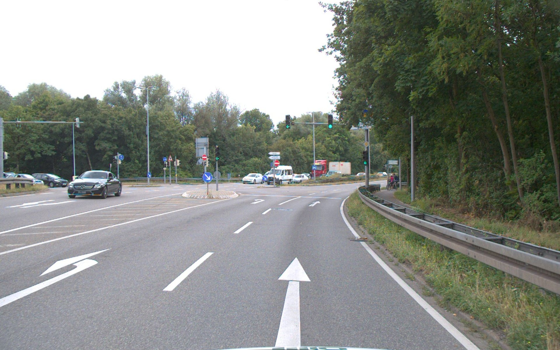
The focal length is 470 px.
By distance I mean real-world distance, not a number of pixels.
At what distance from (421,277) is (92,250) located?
19.4 feet

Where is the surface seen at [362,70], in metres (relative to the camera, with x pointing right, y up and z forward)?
(2.60, 3.26, 15.80)

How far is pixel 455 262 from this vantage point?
676 cm

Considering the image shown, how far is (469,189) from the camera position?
1837cm

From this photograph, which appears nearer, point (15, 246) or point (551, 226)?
point (15, 246)

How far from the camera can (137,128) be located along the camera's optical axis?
73.6 meters

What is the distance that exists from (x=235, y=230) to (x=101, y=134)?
216ft

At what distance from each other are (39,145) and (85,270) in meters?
70.9

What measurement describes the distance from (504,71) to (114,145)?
7090 centimetres

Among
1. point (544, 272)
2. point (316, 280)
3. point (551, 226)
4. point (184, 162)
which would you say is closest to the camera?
point (544, 272)

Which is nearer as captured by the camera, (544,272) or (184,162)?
(544,272)

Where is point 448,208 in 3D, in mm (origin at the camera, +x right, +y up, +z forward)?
(6593, -1413, 18915)

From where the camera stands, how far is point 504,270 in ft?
19.7

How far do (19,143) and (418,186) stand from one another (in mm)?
61200

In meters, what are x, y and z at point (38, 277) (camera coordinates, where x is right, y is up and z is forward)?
(-3.39, -1.38, 6.47)

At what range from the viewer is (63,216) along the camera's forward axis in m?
15.6

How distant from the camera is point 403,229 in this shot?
11504mm

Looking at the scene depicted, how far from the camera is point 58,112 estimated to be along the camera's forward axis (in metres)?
71.8

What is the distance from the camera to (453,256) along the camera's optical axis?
25.1 feet

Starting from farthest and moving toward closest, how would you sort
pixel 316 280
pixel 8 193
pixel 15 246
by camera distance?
pixel 8 193
pixel 15 246
pixel 316 280

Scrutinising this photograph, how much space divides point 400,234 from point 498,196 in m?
7.86

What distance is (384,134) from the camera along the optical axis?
39.4 meters

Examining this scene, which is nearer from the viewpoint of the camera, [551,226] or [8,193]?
[551,226]
